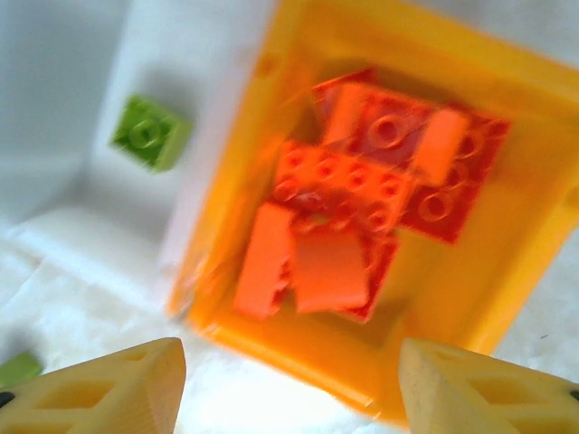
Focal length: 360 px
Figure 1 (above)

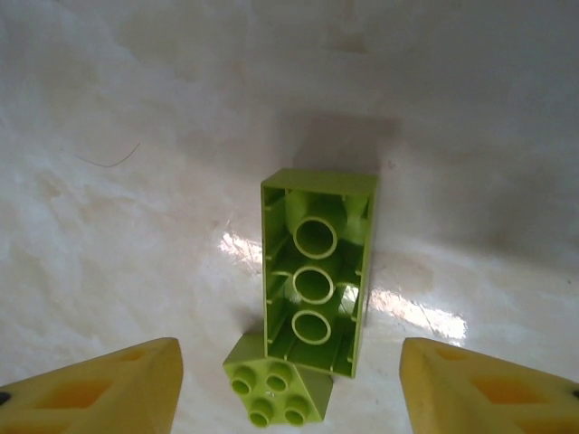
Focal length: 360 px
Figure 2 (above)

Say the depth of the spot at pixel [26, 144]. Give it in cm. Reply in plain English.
The depth of the spot at pixel [26, 144] is 15.6 centimetres.
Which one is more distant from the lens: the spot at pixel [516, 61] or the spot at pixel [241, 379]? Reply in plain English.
Of the spot at pixel [516, 61] and the spot at pixel [241, 379], the more remote from the camera is the spot at pixel [241, 379].
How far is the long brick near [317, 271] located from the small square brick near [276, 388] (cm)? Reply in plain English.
In the real scene, the long brick near [317, 271] and the small square brick near [276, 388] are separated by 4.9 centimetres, point to point.
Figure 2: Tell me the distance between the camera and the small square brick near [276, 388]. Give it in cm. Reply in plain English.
Along the camera's viewing axis, the small square brick near [276, 388] is 12.9 centimetres out.
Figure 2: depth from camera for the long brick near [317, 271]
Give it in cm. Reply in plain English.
The distance from the camera to the long brick near [317, 271] comes out to 11.4 centimetres.
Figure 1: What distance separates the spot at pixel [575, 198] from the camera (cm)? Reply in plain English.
The spot at pixel [575, 198] has a depth from the camera of 11.4 centimetres.
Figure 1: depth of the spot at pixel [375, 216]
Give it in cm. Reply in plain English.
The distance from the camera to the spot at pixel [375, 216] comes out to 17.2 centimetres.
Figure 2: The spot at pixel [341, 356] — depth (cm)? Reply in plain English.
The distance between the lens and the spot at pixel [341, 356] is 11.9 centimetres.
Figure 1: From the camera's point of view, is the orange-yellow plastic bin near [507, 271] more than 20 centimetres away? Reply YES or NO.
NO
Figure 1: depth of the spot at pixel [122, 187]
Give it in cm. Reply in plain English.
The spot at pixel [122, 187] appears at a camera distance of 22.8 centimetres.
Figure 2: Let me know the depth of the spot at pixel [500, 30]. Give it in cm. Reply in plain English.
The spot at pixel [500, 30] has a depth from the camera of 9.0 centimetres.
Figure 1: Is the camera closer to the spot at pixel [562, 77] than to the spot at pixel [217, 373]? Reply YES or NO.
YES
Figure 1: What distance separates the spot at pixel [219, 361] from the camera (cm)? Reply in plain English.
The photo places the spot at pixel [219, 361] at a depth of 24.4 centimetres.
